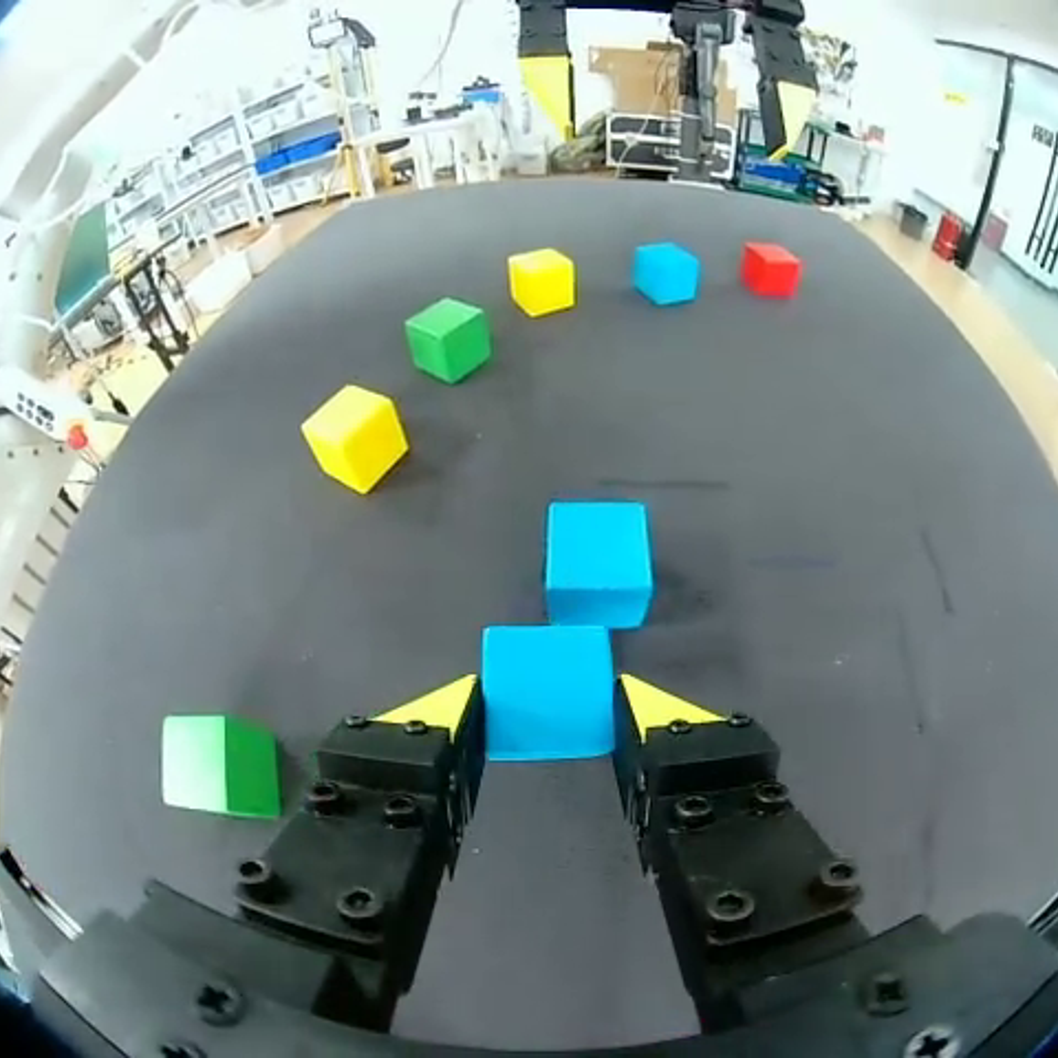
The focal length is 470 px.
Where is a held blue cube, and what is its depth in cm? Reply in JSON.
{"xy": [545, 679], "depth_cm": 9.8}
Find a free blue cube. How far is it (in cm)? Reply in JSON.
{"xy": [600, 560], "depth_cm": 13.2}
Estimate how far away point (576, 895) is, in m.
0.099
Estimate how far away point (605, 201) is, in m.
0.408
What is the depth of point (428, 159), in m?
2.122
